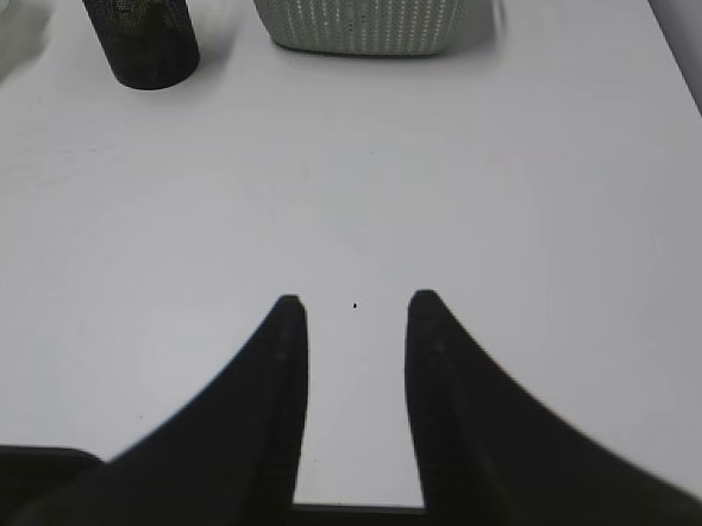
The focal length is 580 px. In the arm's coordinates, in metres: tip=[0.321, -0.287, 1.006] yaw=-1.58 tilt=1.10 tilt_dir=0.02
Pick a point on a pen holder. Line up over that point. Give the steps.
Pen holder: pixel (135, 20)
Where the gripper would land: below the image
Gap right in the image ≈ -0.172 m
Gap up in the image ≈ 0.344 m
Image right, in the arm's axes = (cos(yaw), sin(yaw)) = (cos(-1.58), sin(-1.58)) = (-0.009, -1.000)
Image up, in the arm's axes = (-sin(yaw), cos(yaw)) = (1.000, -0.009)
Move = gap right · image right + gap up · image up = -0.172 · (-0.009, -1.000) + 0.344 · (1.000, -0.009) = (0.346, 0.169) m
Target = tip + move = (0.321, -0.287) + (0.346, 0.169) = (0.667, -0.118) m
Distance to move = √(0.346² + 0.169²) = 0.385 m
Lined up before the move (within 0.02 m)? 0.385 ≥ 0.02, so no
